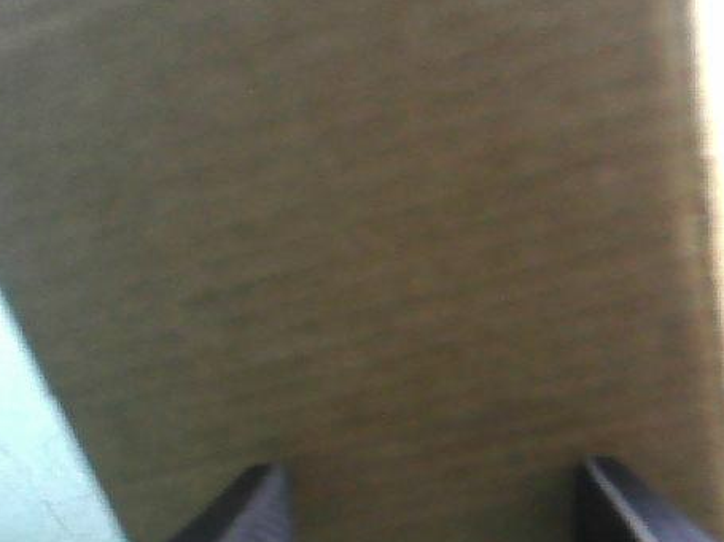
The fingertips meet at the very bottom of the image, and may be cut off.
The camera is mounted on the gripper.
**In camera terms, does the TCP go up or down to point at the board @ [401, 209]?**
up

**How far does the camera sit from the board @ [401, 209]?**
approx. 10.7 centimetres

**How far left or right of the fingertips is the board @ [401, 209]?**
left by 0.5 centimetres

